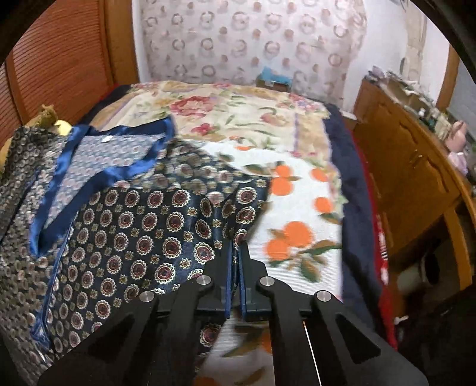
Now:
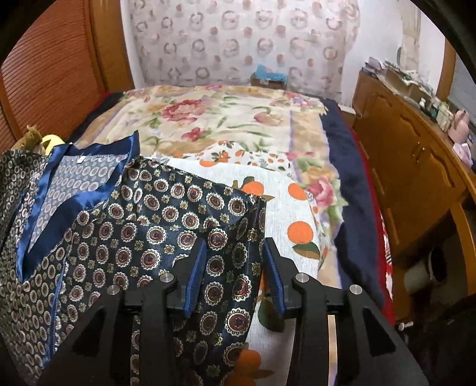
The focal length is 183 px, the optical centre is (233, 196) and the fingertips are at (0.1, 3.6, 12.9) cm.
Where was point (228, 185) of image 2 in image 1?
[263, 166]
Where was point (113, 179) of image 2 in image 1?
[151, 155]
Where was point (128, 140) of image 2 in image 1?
[162, 122]
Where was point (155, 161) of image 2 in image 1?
[191, 143]
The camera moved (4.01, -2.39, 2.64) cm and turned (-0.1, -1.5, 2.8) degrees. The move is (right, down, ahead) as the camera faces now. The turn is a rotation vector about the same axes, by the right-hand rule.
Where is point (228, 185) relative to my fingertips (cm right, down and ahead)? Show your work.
In image 1: (263, 166)
Lens distortion: small
Corrected for the turn = (263, 166) rotated by (0.1, 1.5, -2.8) degrees = (266, 164)
Parallax in x = 266 − 228 = 38 px
Pixels from centre = 266 − 233 = 33 px
Depth = (focal length × move right − pixels from centre × move ahead) ÷ parallax = (183 × 4.01 − 33 × 2.64) ÷ 38 = (733.83 − 87.12) ÷ 38 = 646.71 ÷ 38 = 17.0 cm
Right of the camera = (x − centre x) × depth ÷ focal length = (228 − 233) × 17.0 ÷ 183 = -0.5 cm
Down from the camera = (y − centre y) × depth ÷ focal length = (185 − 196) × 17.0 ÷ 183 = -1.0 cm
Offset = (right, down, depth) − fingertips = (-0.5, -1.0, 17.0) − (0.1, 3.6, 12.9) = (-0.6, -4.6, 4.1) cm
Between the fingers? no
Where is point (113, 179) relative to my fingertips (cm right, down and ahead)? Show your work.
In image 1: (151, 155)
Lens distortion: too large to triangulate
Depth ≈ 15.6 cm
Right of the camera ≈ -12.2 cm
Down from the camera ≈ -1.8 cm
Offset = (right, down, depth) − fingertips = (-12.2, -1.8, 15.6) − (0.1, 3.6, 12.9) = (-12.3, -5.4, 2.7) cm
Between the fingers? no
